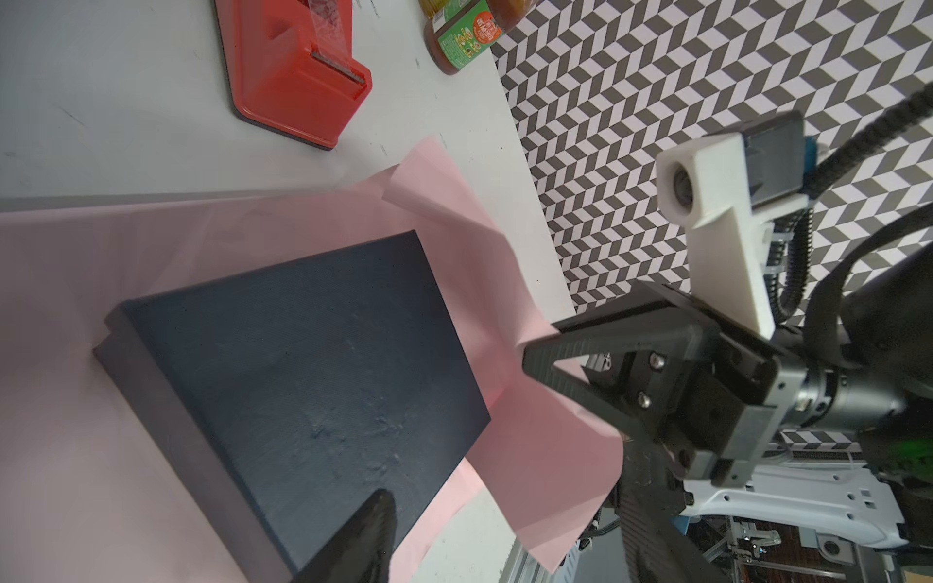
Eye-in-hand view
The up/down move of the end effector in its own frame that lines it up with the sauce bottle @ (471, 23) is 18.9cm up.
I need to move sideways to line up with the sauce bottle @ (471, 23), and the move is 1.9cm to the left.
The off-center distance of the red tape dispenser from the gripper centerline is 11.5cm to the left.
The z-distance from the camera to the sauce bottle @ (471, 23) is 36.1cm.
